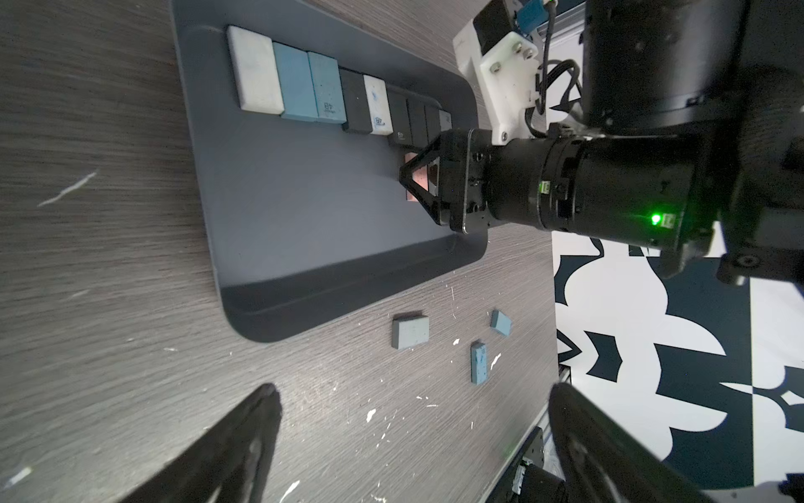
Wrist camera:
- distance left right from fingers to the pale grey rectangular rubber eraser at 411,329? Reply in plain English.
- The left/right displacement of the pale grey rectangular rubber eraser at 411,329 relative to the tool tip is 0.3cm to the right.
- How far forward, along the gripper's axis, is the pale grey rectangular rubber eraser at 411,329 from the tips of the jaws? Reply in plain English.
- Along where the gripper points, the separation between its tips and the pale grey rectangular rubber eraser at 411,329 is 15.3cm.
